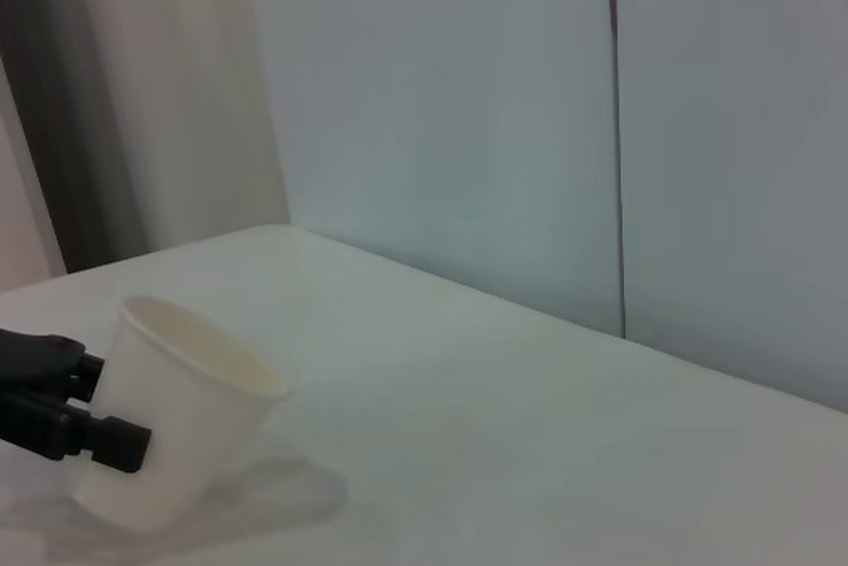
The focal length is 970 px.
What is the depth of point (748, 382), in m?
0.522
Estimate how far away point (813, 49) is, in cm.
44.2
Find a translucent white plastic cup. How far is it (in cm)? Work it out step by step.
Location: (181, 378)
Endpoints: (117, 524), (216, 326)
Size in pixels = sqrt((216 - 117)^2 + (524 - 326)^2) = 221 px
Actual size: about 9.9 cm
Distance from the camera = focal length * actual size / size in pixels = 970 * 9.9 / 221 = 43.5 cm
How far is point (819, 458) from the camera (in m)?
0.449
